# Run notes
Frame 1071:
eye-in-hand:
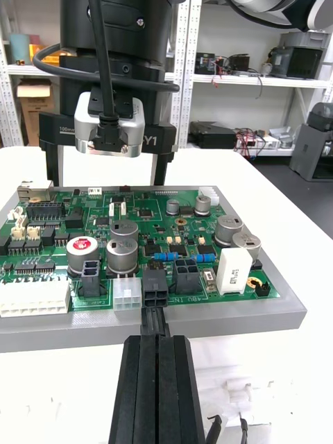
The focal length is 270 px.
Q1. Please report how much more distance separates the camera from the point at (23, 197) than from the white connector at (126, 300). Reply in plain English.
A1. My estimate is 10.0 cm.

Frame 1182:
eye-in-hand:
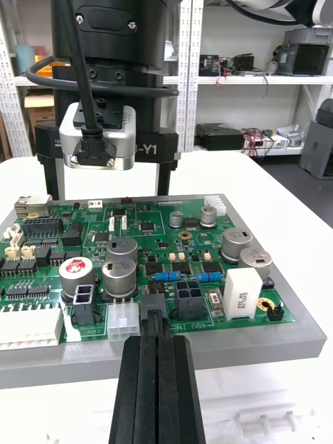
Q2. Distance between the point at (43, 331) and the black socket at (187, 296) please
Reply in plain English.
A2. It comes to 6.8 cm.

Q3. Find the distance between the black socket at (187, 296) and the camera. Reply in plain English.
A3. 13.4 cm from the camera.

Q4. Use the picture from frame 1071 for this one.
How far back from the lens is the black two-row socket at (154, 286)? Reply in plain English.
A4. Looks like 13.7 cm.

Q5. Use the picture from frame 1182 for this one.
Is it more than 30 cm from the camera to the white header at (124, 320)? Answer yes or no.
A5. no

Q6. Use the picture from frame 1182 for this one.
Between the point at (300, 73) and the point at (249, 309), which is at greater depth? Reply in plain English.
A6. The more distant is the point at (300, 73).

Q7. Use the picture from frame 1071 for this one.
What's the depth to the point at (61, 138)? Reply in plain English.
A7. About 23.2 cm from the camera.

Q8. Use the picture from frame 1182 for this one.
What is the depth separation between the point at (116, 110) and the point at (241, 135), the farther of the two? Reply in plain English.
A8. Something like 227.7 cm.

